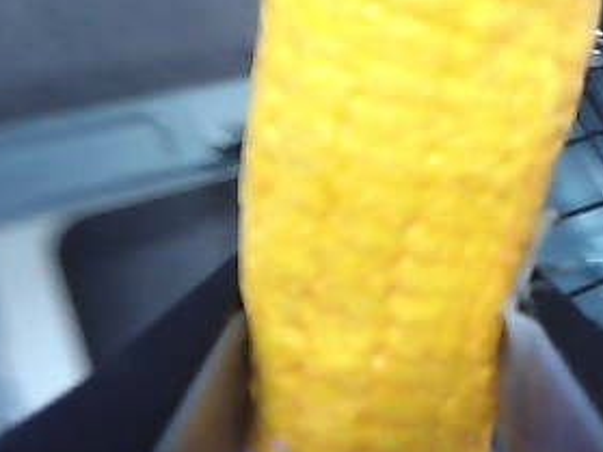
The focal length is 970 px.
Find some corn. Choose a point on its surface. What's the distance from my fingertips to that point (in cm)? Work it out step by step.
Where the fingertips would meet: pixel (377, 280), depth ≈ 13.4 cm
Corn: pixel (416, 204), depth ≈ 10.0 cm
Ahead = object depth - fingertip depth = 10.0 - 13.4 = -3.4 cm
Right of the fingertips ≈ 0.4 cm
Down from the fingertips ≈ -1.4 cm
Straight-line distance = √(ahead² + right² + down²) = √((-3.4)² + 0.4² + (-1.4)²) = 3.7 cm
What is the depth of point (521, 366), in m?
0.110
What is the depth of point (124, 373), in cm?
9.5
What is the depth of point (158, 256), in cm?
33.8
